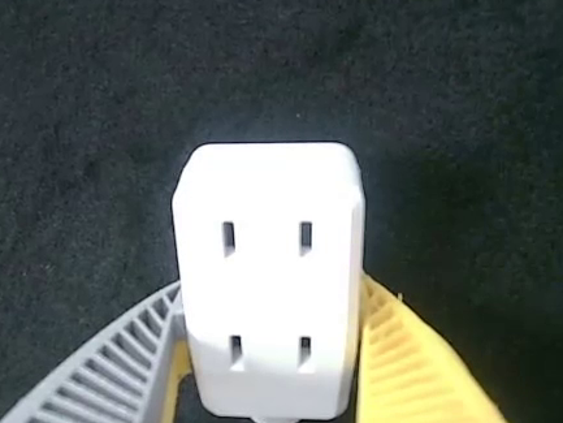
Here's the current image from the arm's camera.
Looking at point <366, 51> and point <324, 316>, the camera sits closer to point <324, 316>.
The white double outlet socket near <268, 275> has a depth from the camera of four inches.
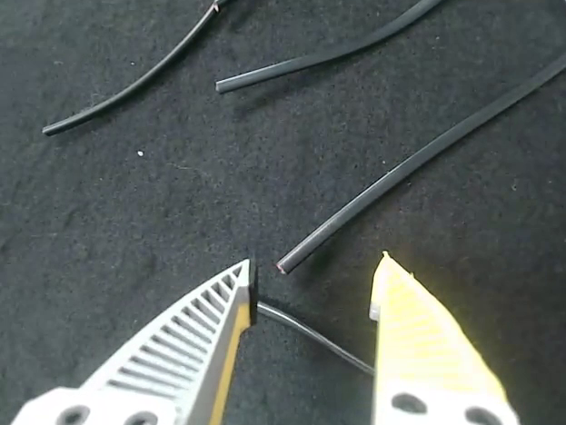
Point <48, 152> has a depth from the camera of seven inches.
